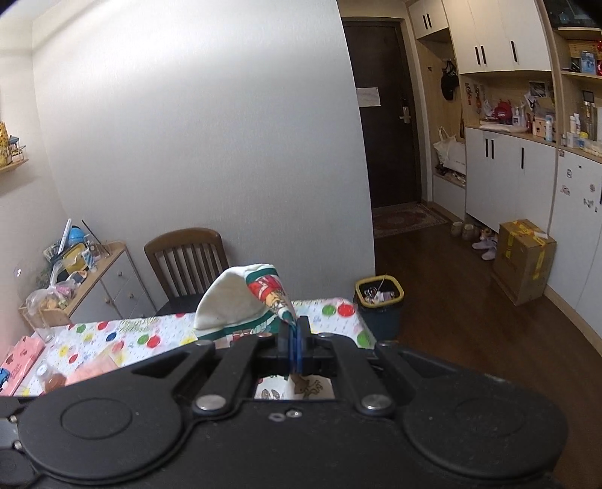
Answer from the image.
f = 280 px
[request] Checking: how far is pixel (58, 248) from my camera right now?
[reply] Approx. 1044 mm.
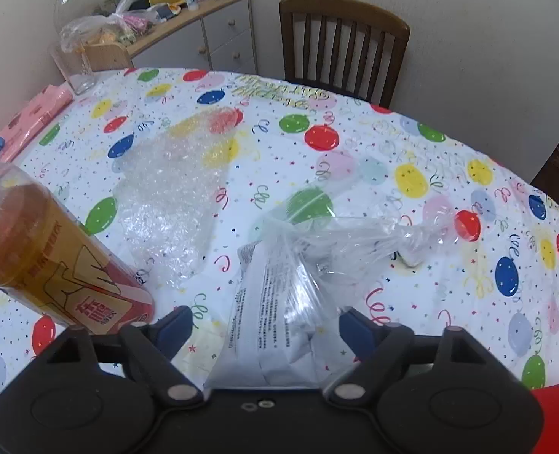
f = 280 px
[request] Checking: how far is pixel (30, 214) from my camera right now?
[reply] Approx. 99 mm.
